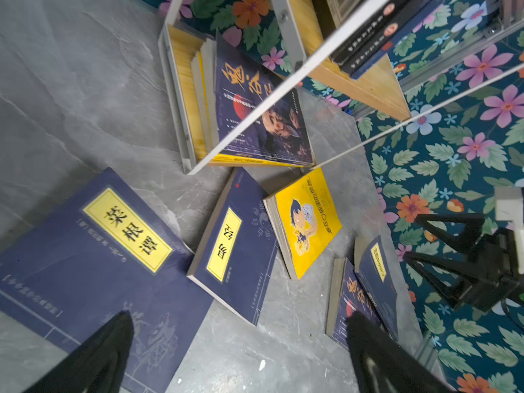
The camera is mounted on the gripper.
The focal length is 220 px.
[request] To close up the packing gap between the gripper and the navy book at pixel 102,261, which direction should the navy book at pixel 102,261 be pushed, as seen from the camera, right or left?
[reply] right
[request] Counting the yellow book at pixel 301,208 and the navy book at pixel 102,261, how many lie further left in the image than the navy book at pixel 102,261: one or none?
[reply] none
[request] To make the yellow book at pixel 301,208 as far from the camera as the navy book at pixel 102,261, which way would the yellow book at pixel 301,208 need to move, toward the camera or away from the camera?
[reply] toward the camera
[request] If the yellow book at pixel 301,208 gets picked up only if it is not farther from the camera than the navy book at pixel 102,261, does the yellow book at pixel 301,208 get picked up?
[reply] no
